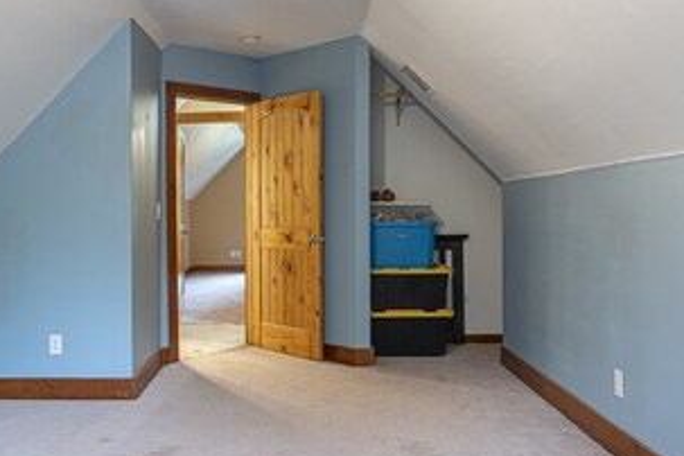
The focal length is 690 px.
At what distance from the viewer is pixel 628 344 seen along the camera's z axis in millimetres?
2945

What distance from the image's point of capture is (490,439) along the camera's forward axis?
3279 mm

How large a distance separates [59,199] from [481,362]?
2.96m

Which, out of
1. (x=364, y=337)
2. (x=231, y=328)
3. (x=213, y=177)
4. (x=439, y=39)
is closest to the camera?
(x=439, y=39)

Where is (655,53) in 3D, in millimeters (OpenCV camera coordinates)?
(981, -549, 2151)

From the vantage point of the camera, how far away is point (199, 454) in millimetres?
3074

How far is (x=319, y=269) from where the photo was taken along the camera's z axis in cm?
486

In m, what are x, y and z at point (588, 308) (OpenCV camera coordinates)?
(1.20, 0.39, 3.38)

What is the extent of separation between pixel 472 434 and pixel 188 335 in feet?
10.8

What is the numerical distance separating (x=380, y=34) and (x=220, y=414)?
2505 mm

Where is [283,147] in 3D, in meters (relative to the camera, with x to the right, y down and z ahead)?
(-0.43, -0.59, 5.08)

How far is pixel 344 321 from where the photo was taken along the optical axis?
485 centimetres

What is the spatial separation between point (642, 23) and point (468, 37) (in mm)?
1251

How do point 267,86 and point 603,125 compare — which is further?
point 267,86

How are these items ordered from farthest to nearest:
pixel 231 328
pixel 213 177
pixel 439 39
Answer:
pixel 213 177 → pixel 231 328 → pixel 439 39

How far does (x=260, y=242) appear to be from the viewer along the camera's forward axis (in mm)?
5295

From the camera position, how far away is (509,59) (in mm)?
3094

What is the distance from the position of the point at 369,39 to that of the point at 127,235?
6.82ft

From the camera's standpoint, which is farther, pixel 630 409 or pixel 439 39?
pixel 439 39

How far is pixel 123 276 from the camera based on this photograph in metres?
3.95

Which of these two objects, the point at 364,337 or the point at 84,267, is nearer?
the point at 84,267

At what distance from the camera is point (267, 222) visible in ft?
17.2

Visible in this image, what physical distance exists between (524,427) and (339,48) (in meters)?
2.82
